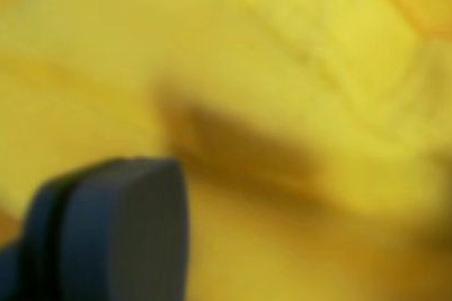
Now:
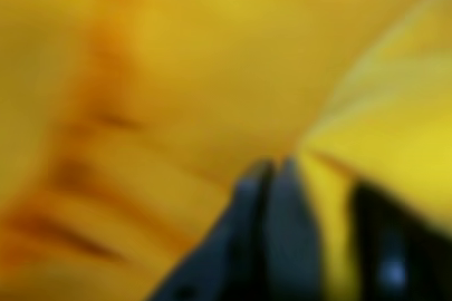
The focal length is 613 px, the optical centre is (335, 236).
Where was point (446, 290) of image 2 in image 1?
on the gripper
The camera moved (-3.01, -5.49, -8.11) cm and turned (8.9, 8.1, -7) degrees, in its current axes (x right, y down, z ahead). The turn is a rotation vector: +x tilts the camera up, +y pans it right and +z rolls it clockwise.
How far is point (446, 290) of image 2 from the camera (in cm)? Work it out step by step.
Match in image 1: it moves with the camera, so can't triangulate
Estimated depth ≈ 8.5 cm
